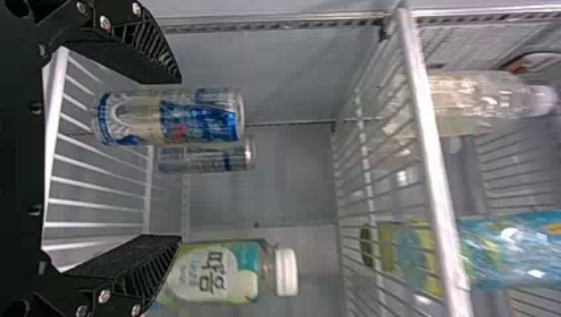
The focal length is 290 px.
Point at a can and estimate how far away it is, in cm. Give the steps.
Position in the image: (172, 115)
Edge pixels: (167, 89), (168, 143)
Size in the image = √((168 − 167)² + (143 − 89)²) = 54 px
Physical size ≈ 5.1 cm
Depth = focal length × physical size ÷ size in the image = 290 × 5.1 ÷ 54 = 27.4 cm
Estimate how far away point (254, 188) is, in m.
0.554
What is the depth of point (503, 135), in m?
0.496
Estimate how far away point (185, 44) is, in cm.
29.3
